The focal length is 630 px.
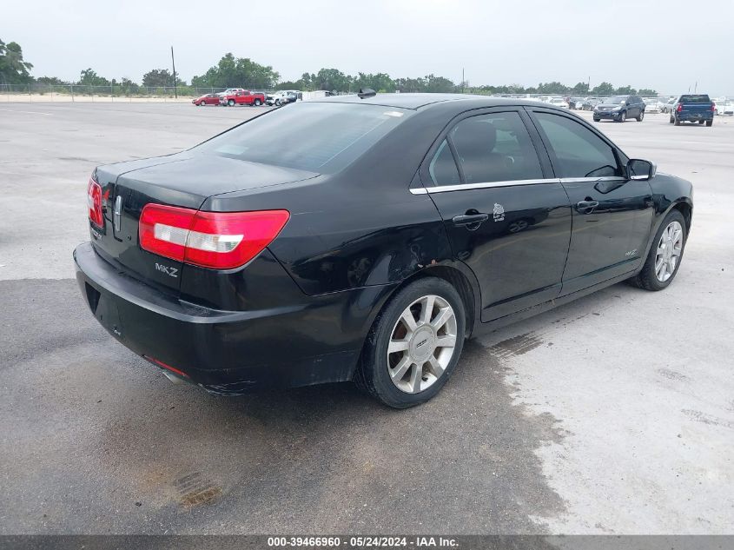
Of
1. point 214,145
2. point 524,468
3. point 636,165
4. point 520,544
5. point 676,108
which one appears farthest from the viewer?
point 676,108

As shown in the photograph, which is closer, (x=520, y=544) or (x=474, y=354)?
(x=520, y=544)

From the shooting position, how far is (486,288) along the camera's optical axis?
360 centimetres

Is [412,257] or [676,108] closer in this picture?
[412,257]

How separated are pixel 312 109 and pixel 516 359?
2048 millimetres

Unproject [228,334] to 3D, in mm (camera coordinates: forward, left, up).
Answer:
(2578, 565, -242)

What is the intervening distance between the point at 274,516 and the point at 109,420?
3.92 ft

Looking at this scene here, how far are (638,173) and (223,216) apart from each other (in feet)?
11.1

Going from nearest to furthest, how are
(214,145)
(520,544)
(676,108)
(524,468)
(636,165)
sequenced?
(520,544) < (524,468) < (214,145) < (636,165) < (676,108)

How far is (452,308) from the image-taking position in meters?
3.41

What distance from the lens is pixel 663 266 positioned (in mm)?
5348

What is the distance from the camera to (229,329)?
257 centimetres

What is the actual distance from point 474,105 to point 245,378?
2079 millimetres

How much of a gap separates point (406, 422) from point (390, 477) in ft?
1.61

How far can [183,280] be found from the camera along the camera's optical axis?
8.76ft

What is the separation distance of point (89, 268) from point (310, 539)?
182 cm

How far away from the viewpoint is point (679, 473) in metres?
2.85

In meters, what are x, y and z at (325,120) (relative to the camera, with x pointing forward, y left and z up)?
(3.68, 0.24, 0.90)

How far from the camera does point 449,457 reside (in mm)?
2951

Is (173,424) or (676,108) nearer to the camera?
(173,424)

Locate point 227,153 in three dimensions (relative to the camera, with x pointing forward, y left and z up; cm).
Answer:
(361, 80, 70)

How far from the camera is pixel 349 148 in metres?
3.20

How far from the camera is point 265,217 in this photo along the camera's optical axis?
8.59ft
